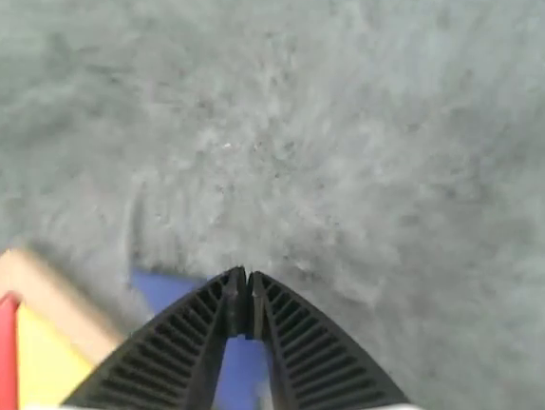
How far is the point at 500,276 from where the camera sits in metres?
0.148

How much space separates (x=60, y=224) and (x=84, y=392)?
0.066 meters

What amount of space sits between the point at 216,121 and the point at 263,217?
3.3 centimetres

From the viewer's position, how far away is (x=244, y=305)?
12.4cm

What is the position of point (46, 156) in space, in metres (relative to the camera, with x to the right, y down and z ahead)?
(-0.068, -0.014, 0.130)

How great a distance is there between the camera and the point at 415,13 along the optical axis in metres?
0.135

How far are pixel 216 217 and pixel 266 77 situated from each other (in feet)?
0.152

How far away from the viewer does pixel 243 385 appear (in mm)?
141

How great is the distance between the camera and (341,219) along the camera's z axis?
14.1cm

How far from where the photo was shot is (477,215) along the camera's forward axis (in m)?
0.145

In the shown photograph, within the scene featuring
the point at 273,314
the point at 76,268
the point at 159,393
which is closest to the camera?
the point at 159,393

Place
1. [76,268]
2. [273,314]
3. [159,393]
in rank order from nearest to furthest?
[159,393], [273,314], [76,268]

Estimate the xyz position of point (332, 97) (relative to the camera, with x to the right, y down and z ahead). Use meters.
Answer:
(0.019, -0.034, 0.136)

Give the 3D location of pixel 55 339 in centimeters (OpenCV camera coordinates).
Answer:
(-6.4, 4.0, 12.7)

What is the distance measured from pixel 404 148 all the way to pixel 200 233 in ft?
0.235

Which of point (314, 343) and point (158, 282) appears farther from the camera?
point (158, 282)

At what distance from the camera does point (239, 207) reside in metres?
0.137

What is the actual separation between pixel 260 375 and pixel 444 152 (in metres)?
0.096

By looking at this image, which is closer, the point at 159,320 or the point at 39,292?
the point at 159,320

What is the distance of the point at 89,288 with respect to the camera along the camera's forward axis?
13.5 centimetres

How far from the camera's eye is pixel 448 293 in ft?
0.483

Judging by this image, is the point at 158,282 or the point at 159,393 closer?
the point at 159,393

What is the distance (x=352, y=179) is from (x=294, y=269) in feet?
0.116
